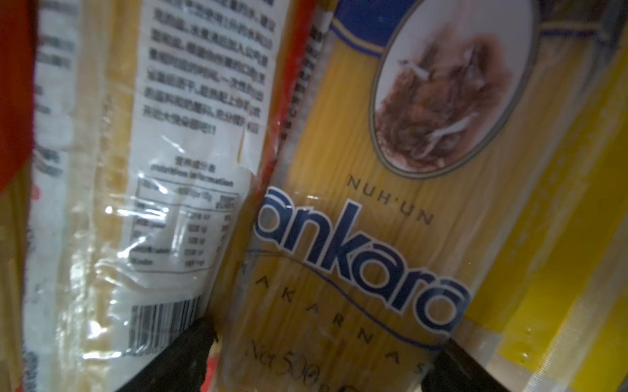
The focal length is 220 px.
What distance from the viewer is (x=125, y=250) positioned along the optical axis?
0.227 ft

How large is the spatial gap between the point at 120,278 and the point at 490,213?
0.380 ft

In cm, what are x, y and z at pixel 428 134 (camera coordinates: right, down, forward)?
(3.5, -1.9, 6.5)

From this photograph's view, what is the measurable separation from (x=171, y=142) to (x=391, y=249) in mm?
72

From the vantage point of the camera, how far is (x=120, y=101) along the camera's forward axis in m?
0.061

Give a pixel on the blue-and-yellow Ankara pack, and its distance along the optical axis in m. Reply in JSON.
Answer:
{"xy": [357, 237], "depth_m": 0.072}

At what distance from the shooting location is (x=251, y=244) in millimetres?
79

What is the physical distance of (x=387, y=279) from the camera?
7.1cm

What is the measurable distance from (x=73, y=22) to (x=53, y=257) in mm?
68

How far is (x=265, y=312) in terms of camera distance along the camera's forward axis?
0.078 metres

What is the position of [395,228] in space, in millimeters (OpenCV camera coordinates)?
(27, 8, 69)

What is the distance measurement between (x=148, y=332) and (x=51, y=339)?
37 mm

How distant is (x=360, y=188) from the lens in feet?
0.232

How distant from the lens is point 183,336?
79mm

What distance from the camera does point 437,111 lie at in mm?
64
